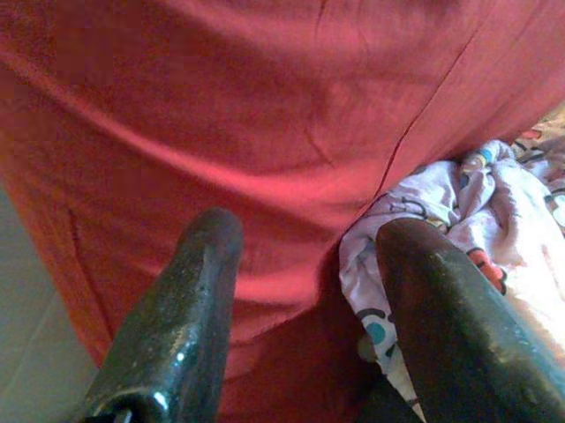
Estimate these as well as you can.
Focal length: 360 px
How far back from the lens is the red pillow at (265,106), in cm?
17 cm.

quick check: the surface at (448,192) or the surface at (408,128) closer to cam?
The surface at (408,128).

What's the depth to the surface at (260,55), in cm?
15 cm.

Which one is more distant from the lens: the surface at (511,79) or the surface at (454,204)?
The surface at (454,204).

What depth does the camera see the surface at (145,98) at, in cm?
14 cm.

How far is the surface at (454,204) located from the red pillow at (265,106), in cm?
40 cm.

